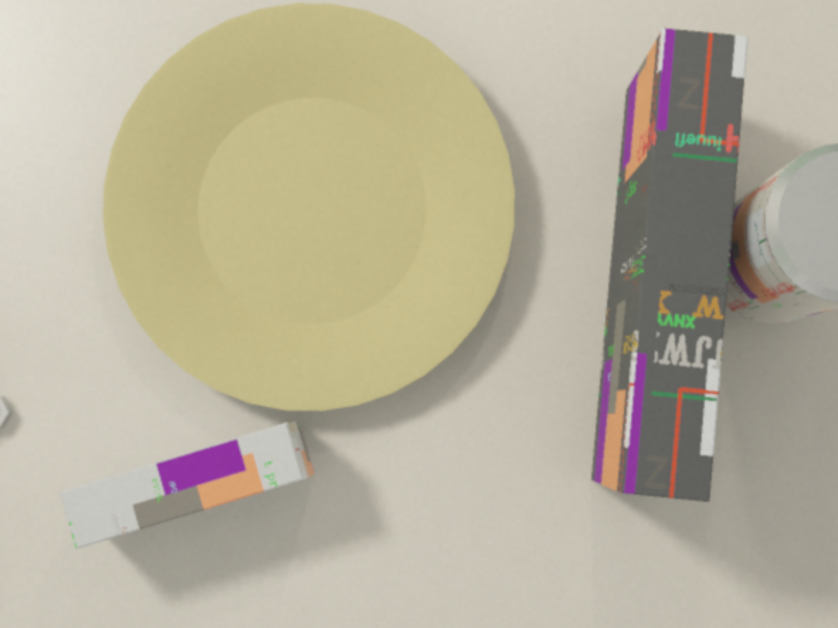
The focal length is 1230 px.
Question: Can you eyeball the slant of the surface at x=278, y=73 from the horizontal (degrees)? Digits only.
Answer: 22

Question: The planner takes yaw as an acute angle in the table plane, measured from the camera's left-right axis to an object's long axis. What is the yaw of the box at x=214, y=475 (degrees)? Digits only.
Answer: 17

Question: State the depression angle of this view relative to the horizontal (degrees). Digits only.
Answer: 85

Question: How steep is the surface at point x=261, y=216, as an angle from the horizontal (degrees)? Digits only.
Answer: 0

